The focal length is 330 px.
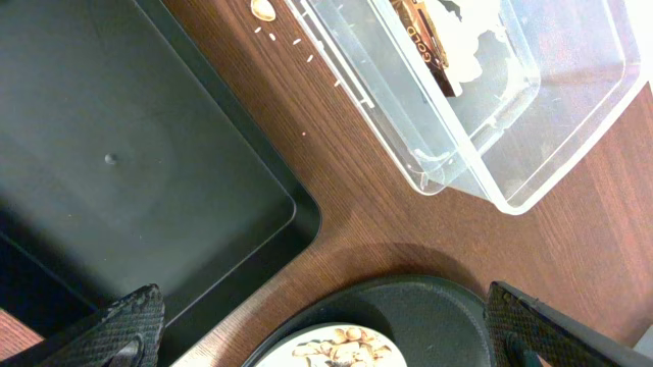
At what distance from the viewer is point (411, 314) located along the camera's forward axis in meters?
0.35

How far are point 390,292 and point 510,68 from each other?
0.26 metres

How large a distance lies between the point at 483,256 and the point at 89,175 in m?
0.39

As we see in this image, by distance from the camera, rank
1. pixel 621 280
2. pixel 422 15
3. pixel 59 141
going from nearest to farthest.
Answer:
pixel 59 141 → pixel 422 15 → pixel 621 280

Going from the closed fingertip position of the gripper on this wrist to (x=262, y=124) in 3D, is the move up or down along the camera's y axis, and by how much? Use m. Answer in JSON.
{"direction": "up", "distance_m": 0.082}

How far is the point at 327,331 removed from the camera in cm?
30.3

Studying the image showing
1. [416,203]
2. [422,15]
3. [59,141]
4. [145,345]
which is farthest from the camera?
[416,203]

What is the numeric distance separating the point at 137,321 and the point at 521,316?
9.3cm

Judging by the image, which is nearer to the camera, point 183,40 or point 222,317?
point 183,40

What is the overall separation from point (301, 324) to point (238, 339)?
0.06m

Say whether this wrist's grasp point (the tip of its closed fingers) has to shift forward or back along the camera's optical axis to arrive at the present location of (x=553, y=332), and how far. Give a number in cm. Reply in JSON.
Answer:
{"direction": "back", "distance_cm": 2.8}

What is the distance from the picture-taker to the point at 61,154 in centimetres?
22.3

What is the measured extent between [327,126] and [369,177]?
2.50 inches

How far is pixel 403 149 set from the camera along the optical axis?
315 mm

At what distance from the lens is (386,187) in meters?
0.32

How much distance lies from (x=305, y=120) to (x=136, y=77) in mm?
128

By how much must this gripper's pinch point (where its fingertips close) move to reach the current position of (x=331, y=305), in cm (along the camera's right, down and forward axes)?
(0.4, 7.9, 21.2)

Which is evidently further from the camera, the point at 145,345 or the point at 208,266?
the point at 208,266

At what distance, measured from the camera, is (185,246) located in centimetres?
26.1

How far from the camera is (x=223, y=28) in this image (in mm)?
248

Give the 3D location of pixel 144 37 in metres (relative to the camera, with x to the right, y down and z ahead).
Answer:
(-0.128, -0.103, 0.229)

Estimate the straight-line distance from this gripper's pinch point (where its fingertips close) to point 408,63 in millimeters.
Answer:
157

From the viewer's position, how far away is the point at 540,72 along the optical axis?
34.0 centimetres

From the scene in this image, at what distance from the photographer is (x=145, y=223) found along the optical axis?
248 mm

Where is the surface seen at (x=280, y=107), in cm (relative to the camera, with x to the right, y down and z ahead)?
(-3.9, -6.3, 27.2)

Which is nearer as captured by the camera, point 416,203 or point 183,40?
point 183,40

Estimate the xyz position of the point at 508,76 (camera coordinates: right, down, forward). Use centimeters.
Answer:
(19.0, -11.3, 34.5)
